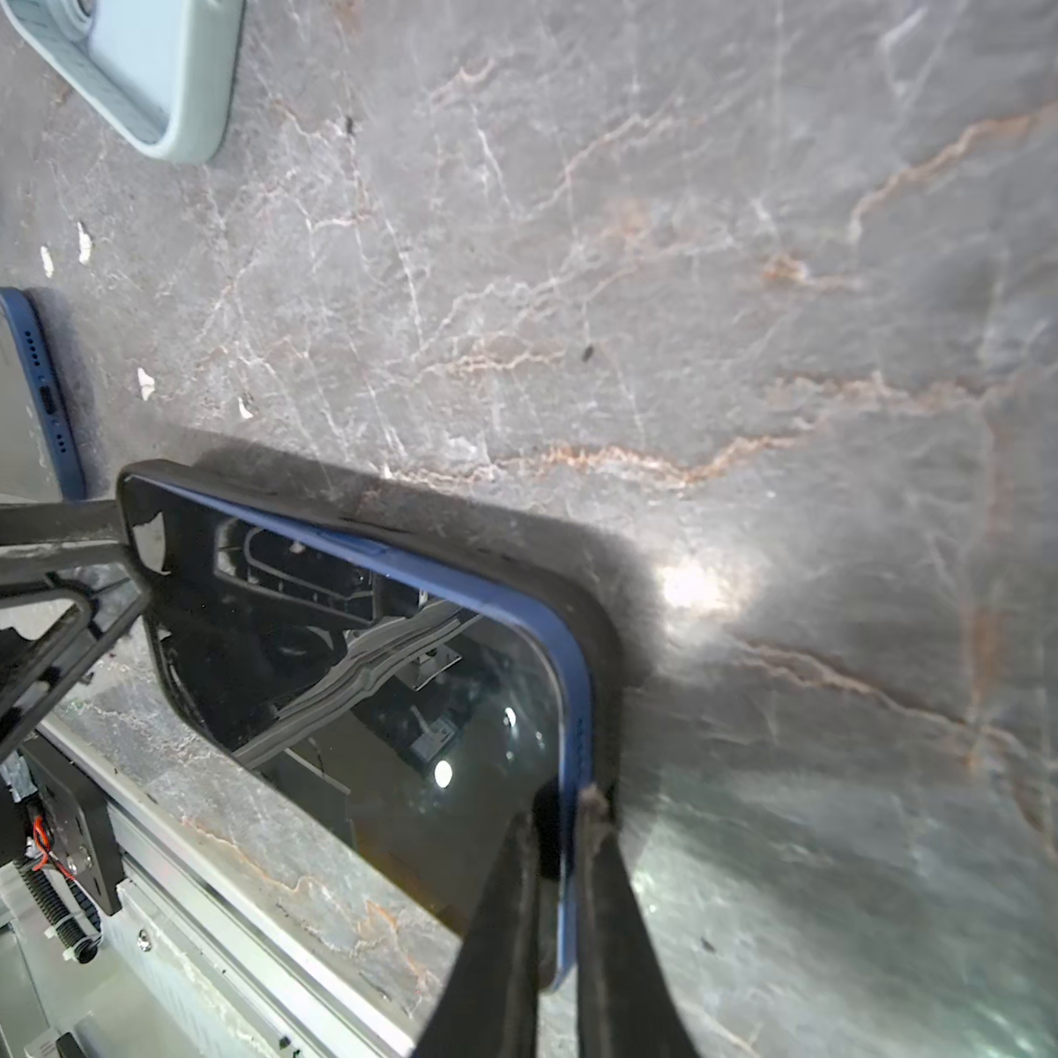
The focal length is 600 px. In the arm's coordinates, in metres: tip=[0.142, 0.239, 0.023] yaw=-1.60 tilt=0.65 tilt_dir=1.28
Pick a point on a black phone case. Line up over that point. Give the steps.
Black phone case: at (603, 642)
Where the gripper would land: (550, 848)
Offset right in the picture ≈ 0.001 m
Offset up in the picture ≈ 0.028 m
Picture right, in the arm's axes = (cos(yaw), sin(yaw)) = (cos(-1.60), sin(-1.60)) = (-0.029, -1.000)
Picture up, in the arm's axes = (-sin(yaw), cos(yaw)) = (1.000, -0.029)
Move = offset right × picture right + offset up × picture up = 0.001 × (-0.029, -1.000) + 0.028 × (1.000, -0.029) = (0.028, -0.002) m
Goal = tip + move = (0.142, 0.239) + (0.028, -0.002) = (0.170, 0.237) m
Length of the move = √(0.028² + (-0.002)²) = 0.028 m
Lined up before moving (within 0.02 m)? 0.028 ≥ 0.02, so no
